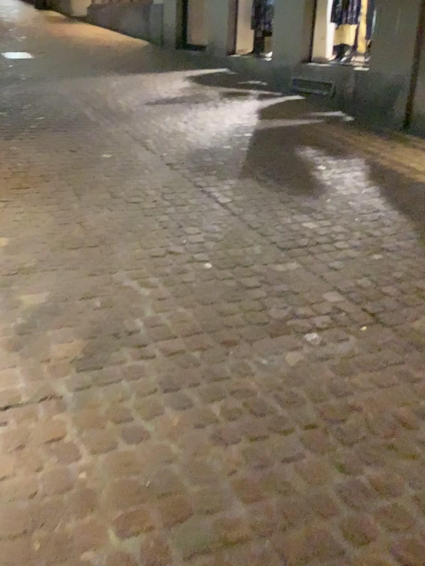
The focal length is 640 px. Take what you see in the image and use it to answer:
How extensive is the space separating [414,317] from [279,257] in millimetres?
756

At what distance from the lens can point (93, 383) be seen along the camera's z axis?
2.19m

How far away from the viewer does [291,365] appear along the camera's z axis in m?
2.41

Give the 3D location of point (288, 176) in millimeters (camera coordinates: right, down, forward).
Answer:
(539, -756, 4508)

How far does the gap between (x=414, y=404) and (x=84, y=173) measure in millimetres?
2806

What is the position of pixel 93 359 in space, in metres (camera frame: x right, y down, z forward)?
(-0.44, 0.28, 2.32)

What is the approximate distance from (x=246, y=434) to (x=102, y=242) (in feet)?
5.13

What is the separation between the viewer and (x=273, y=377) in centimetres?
232

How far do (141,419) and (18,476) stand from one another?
423 millimetres

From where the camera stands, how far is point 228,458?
6.29 feet

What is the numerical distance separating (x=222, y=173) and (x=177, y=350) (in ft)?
7.52

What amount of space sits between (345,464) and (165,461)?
541 millimetres

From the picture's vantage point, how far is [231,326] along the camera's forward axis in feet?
8.59

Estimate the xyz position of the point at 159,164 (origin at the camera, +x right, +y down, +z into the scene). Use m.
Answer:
(-0.38, -0.86, 4.56)

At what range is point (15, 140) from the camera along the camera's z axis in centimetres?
486

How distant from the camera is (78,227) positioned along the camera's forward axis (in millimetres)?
3410

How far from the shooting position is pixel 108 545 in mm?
1607

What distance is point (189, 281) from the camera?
2.94 metres
